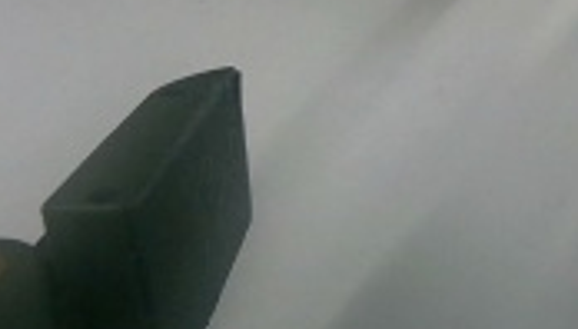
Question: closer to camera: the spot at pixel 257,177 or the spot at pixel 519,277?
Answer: spot at pixel 519,277

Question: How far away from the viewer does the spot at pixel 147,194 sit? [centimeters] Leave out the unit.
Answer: 7.8

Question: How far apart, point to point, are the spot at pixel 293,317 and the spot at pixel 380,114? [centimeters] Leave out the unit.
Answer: 4.4

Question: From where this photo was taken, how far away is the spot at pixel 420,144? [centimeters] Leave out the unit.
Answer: 13.7

